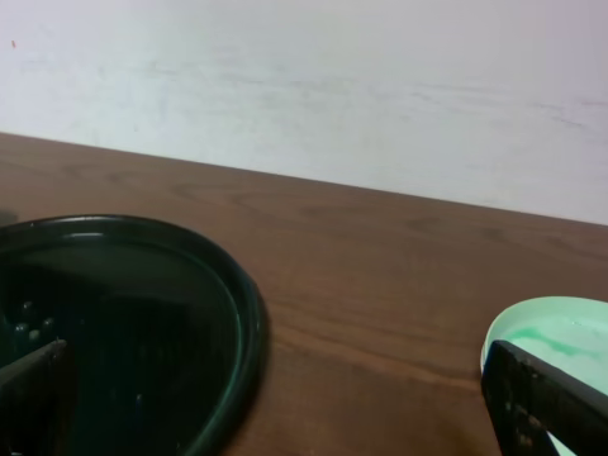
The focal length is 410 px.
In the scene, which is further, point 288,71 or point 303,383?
point 288,71

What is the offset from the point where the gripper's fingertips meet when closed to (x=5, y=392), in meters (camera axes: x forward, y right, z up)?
(-0.026, -0.045, 0.005)

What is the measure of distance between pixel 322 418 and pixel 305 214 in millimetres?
292

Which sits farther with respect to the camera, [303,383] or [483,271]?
[483,271]

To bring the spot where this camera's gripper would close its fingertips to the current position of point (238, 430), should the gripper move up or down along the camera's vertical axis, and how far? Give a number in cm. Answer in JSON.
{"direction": "down", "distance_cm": 9.8}

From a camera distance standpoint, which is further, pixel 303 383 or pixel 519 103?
pixel 519 103

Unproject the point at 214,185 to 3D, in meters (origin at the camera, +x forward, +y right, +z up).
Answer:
(0.591, -0.131, 0.062)

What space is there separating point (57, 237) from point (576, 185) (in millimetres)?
620

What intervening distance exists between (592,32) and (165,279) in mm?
517

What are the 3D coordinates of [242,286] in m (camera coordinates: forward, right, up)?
(0.372, -0.057, -0.054)

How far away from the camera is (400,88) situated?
528 millimetres

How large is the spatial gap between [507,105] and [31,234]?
56.7 centimetres

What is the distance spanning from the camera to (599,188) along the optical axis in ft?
1.73

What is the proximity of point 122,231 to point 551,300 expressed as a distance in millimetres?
418

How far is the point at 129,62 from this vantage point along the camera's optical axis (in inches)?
23.91

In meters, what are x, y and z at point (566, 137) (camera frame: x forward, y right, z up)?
(0.511, 0.312, 0.108)

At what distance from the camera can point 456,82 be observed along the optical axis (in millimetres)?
510

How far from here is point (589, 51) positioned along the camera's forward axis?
1.533ft

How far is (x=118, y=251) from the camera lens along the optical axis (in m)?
0.42

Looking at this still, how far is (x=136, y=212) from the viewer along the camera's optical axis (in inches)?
19.99

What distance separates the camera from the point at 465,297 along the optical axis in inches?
16.14

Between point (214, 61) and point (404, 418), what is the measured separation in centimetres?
50.5

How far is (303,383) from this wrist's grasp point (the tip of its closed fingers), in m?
0.23

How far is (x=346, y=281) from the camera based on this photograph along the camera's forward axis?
16.43 inches

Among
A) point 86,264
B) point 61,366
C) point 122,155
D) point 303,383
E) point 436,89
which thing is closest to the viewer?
point 61,366

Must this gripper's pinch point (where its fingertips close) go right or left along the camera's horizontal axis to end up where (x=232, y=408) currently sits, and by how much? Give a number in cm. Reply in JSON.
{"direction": "left", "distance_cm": 4.0}

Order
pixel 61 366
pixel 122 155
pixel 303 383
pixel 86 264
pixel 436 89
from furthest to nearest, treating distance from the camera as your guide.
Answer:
pixel 122 155
pixel 436 89
pixel 86 264
pixel 303 383
pixel 61 366
